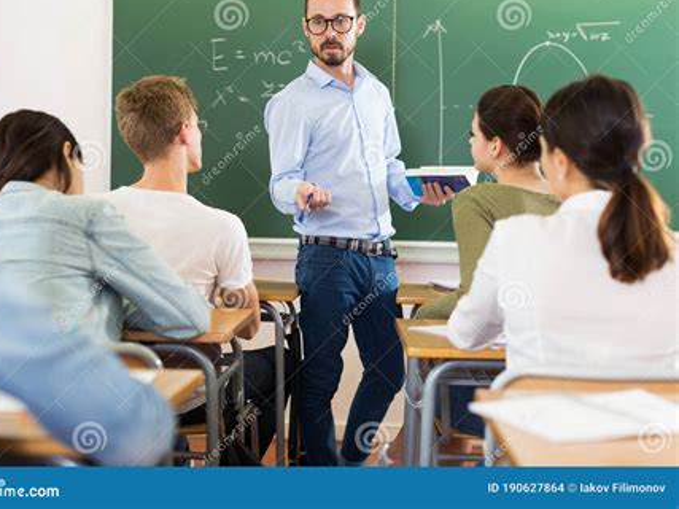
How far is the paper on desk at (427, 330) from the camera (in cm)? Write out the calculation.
Endpoints: (409, 329), (446, 329)
Real size ≈ 8.4 cm
Size in the image = 446 − 409 = 37 px
Focal length ≈ 880 px
Distance = focal length × real size ÷ size in the image = 880 × 8.4 ÷ 37 = 199.8 cm
